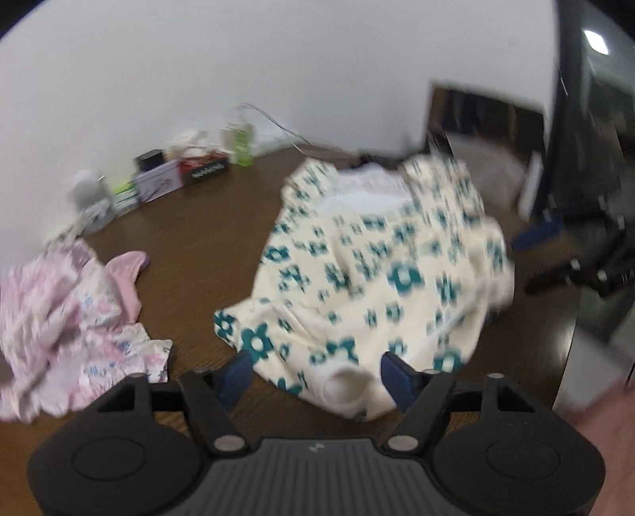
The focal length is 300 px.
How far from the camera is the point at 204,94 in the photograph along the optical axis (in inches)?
21.88

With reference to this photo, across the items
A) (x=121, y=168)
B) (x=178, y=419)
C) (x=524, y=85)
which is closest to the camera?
(x=178, y=419)

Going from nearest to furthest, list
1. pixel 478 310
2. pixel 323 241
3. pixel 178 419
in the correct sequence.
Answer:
pixel 178 419
pixel 478 310
pixel 323 241

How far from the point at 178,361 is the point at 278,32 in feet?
2.652

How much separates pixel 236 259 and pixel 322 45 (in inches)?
29.74

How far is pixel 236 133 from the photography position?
58.6 cm

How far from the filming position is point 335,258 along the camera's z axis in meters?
0.322

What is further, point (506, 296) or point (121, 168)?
point (121, 168)

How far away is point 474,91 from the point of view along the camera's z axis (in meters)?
0.674

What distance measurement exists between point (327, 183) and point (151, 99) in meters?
0.460

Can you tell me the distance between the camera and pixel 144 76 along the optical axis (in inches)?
17.24

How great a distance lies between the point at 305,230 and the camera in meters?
0.367

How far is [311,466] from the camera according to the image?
0.169 ft

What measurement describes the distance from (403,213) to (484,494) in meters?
0.368

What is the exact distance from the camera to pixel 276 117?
71.3 centimetres

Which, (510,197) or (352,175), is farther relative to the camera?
(510,197)

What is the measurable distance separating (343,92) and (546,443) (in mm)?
1004

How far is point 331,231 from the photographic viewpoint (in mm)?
356

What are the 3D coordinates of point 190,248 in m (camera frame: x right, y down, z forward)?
(-0.176, -0.051, 0.380)

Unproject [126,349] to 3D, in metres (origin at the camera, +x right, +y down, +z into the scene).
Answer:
(-0.164, 0.055, 0.210)

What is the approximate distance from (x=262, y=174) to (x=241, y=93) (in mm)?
273

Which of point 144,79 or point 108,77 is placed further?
point 144,79

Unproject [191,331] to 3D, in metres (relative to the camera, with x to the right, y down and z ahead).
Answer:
(-0.122, 0.046, 0.267)
